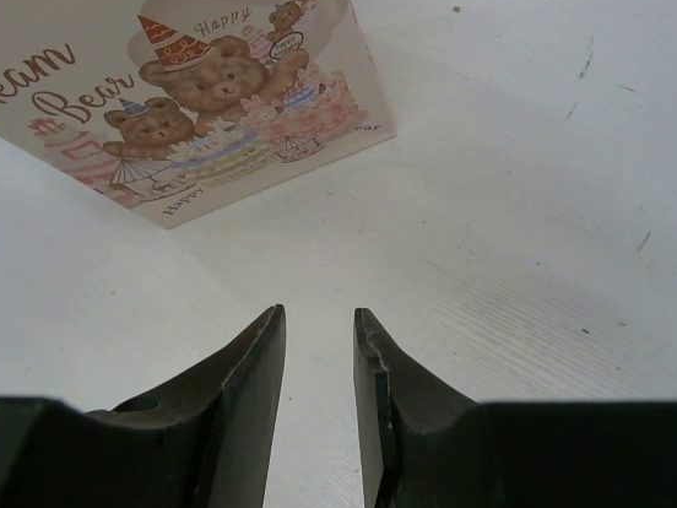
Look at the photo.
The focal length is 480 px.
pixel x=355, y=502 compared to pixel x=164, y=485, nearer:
pixel x=164, y=485
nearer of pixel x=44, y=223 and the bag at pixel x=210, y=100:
the bag at pixel x=210, y=100
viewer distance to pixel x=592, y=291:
12 inches
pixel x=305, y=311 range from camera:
14 inches
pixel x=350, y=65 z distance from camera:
11 inches
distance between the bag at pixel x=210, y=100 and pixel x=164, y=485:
10 inches
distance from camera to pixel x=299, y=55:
10 inches
